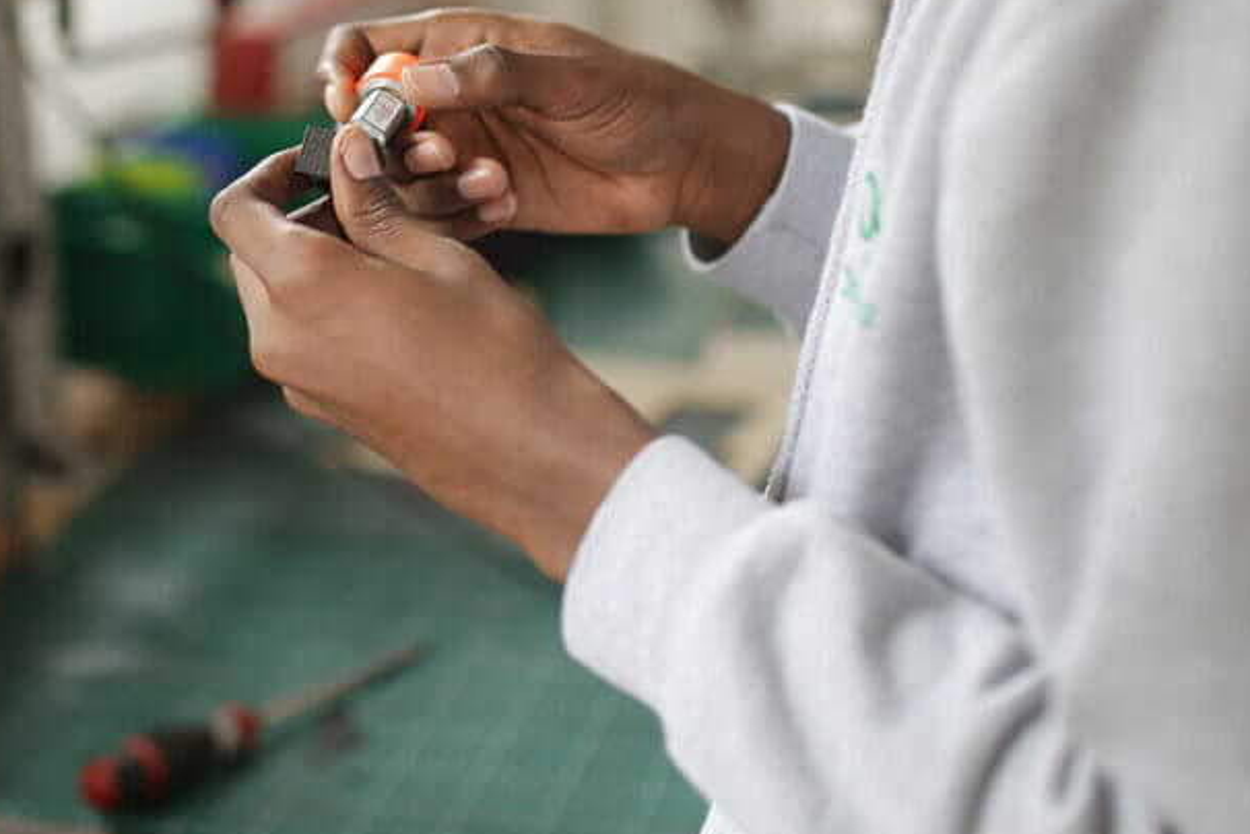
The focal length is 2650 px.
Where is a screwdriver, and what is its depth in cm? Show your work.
Pixel: (213, 742)
Edges: (79, 795), (423, 647)
Size in pixels = sqrt((423 - 79)^2 + (795 - 647)^2) = 374 px
Physical size ≈ 18.3 cm
Depth = focal length * physical size / size in pixels = 2650 * 18.3 / 374 = 129.7 cm
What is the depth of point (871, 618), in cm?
75.7
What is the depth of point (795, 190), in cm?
100.9
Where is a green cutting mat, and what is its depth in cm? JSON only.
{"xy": [283, 622], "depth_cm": 150.1}
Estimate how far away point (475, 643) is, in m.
1.48
